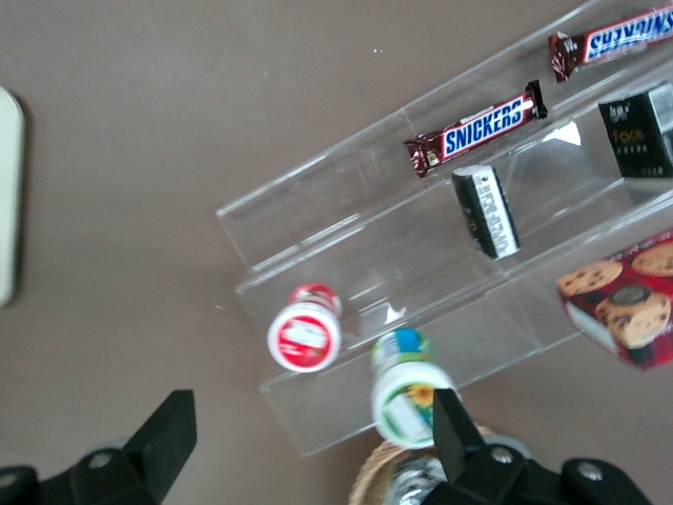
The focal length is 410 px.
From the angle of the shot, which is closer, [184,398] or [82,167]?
[184,398]

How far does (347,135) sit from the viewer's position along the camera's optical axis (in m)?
0.454

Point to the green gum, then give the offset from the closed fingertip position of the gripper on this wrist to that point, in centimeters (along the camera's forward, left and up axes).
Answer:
[404, 395], offset (10.5, -5.0, -3.8)

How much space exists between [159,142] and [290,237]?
18.6 centimetres

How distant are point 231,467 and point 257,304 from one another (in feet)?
0.928

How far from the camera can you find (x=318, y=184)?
46.6 centimetres

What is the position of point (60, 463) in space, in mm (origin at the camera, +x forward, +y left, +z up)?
(554, 388, -290)

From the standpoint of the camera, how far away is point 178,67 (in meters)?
0.447

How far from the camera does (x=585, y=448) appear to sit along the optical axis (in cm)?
51.9

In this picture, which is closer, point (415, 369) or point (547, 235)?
point (415, 369)

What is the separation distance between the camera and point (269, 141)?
45.9 centimetres

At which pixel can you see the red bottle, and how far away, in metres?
[305,332], 0.320 metres

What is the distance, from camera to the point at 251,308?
41.0 cm

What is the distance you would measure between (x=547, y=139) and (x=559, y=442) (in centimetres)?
38.2

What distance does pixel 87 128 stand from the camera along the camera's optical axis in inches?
18.23

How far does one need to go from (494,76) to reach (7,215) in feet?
1.930

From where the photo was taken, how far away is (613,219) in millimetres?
320

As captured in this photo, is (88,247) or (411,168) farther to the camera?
(88,247)

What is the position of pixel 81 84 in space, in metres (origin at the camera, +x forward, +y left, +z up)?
(0.454, 0.294, 0.191)
